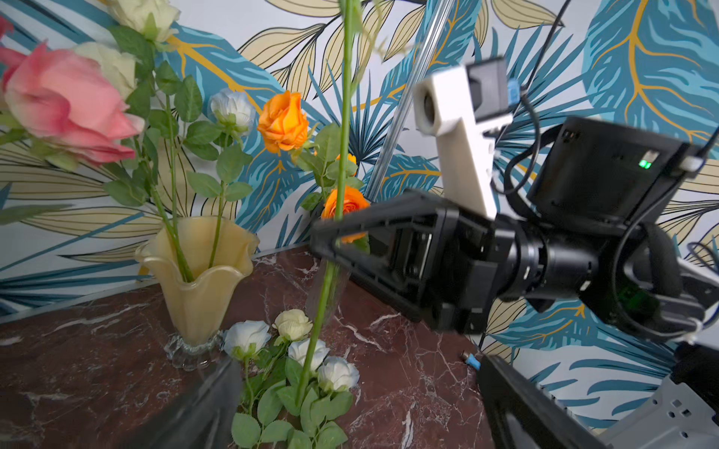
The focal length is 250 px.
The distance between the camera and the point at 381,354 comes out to 60.3 centimeters.
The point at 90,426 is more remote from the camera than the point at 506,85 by 20.2 centimeters.
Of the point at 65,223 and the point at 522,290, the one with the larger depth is the point at 65,223.
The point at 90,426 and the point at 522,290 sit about 55.0 centimeters from each other.
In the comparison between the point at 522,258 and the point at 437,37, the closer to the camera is the point at 522,258.
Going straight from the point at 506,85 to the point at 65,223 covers 63.0 centimeters.
